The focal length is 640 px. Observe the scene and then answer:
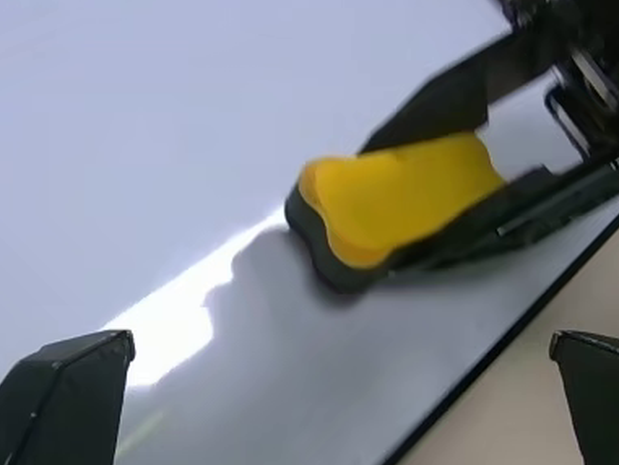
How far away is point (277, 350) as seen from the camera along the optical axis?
185mm

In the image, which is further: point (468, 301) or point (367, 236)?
point (468, 301)

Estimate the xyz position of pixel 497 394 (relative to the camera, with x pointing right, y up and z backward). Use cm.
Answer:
(6.3, -5.5, -21.3)

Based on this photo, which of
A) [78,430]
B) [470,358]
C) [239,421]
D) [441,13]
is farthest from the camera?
[441,13]

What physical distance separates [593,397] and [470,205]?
9.6cm

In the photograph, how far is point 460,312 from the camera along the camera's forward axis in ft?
0.723

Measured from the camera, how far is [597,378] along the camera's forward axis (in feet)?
0.304

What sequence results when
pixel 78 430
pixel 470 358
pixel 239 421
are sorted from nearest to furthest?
pixel 78 430 → pixel 239 421 → pixel 470 358

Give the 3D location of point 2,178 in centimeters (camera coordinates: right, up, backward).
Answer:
(-8.4, 1.5, -17.5)

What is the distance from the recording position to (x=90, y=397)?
0.082m

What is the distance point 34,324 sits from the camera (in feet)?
0.525

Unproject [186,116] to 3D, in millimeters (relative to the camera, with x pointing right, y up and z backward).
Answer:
(-40, 37, -211)

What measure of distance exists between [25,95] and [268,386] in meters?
0.111

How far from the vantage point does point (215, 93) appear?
0.722 feet

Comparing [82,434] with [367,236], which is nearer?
[82,434]

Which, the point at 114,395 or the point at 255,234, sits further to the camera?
the point at 255,234

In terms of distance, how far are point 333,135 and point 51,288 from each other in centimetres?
11.3

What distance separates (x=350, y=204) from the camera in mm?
177

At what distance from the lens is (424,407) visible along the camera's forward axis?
19.7cm

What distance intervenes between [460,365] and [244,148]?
0.101 m

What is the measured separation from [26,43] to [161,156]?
0.053 m

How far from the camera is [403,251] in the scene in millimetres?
183

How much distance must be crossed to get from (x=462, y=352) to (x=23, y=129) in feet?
0.501
